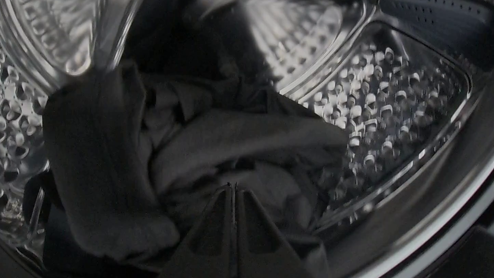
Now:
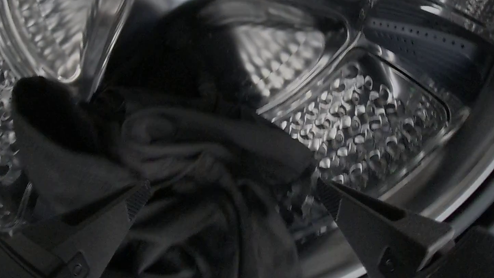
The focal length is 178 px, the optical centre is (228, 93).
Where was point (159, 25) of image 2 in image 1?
[177, 1]
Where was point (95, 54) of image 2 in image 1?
[107, 39]
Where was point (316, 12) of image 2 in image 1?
out of view
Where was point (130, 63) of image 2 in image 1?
[147, 46]
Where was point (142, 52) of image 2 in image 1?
[160, 33]
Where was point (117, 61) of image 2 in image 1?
[132, 45]
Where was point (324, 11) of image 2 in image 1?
out of view
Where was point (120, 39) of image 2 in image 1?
[134, 19]
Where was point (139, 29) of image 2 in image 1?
[156, 6]
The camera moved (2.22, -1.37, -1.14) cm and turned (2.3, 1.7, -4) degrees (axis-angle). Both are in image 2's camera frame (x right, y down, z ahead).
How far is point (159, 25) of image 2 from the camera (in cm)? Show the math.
Match in image 1: (177, 1)
Lens distortion: too large to triangulate
Depth ≈ 15.4 cm
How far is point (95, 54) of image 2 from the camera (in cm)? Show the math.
Match in image 1: (107, 39)
Lens distortion: too large to triangulate
Depth ≈ 15.4 cm
